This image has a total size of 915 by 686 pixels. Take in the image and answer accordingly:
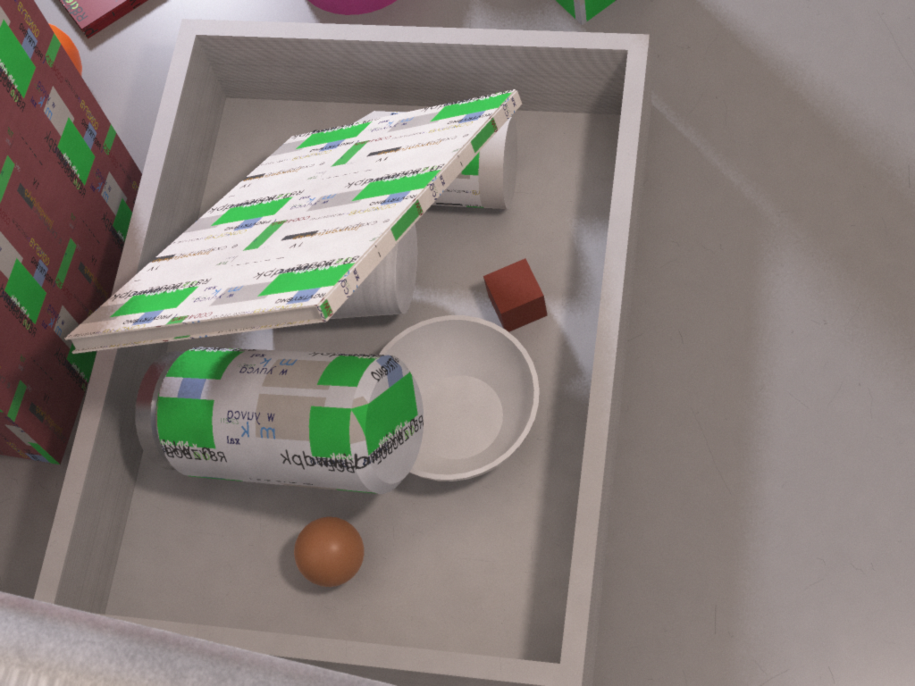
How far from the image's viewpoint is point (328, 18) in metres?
1.050

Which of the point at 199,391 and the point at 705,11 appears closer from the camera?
the point at 199,391

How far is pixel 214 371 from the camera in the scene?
84.2 centimetres

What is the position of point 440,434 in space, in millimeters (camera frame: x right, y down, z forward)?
(-10, 55, 900)

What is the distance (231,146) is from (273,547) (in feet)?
0.935

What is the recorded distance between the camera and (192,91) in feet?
3.169

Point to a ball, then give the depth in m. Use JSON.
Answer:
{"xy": [329, 551], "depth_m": 0.843}

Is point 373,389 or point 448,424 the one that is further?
point 448,424

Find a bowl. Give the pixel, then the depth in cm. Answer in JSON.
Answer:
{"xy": [467, 394], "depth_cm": 90.9}

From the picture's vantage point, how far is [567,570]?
859mm

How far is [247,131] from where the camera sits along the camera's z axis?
101.5 centimetres

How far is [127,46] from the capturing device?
41.84 inches

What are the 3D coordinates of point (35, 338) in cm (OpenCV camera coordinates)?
(-24.6, -0.3, 87.8)

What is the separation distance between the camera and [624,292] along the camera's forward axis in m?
0.860

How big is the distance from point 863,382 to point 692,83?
23.4cm

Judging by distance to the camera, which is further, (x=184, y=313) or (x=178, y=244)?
(x=178, y=244)

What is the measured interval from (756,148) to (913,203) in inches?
4.06

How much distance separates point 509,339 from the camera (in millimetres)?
883

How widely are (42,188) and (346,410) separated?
0.229m
